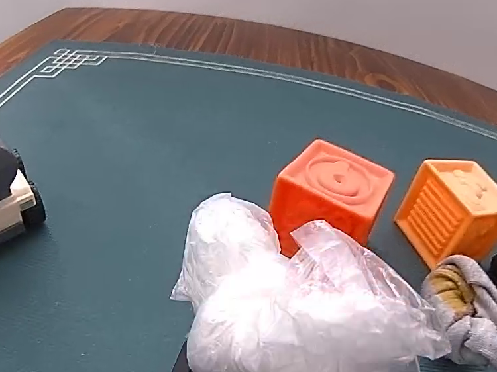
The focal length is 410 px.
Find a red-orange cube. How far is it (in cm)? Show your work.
Location: (329, 183)
Opposite edges: (274, 184), (372, 226)
Apparent span = sqrt((372 - 274)^2 + (226 - 184)^2) = 107 px
True span ≈ 5.4 cm
Distance from the camera = focal length * true span / apparent span = 410 * 5.4 / 107 = 20.7 cm
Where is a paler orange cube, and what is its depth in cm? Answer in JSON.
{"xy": [454, 209], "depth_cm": 23.3}
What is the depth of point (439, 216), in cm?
24.5
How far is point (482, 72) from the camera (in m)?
0.662
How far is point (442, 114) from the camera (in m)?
0.472
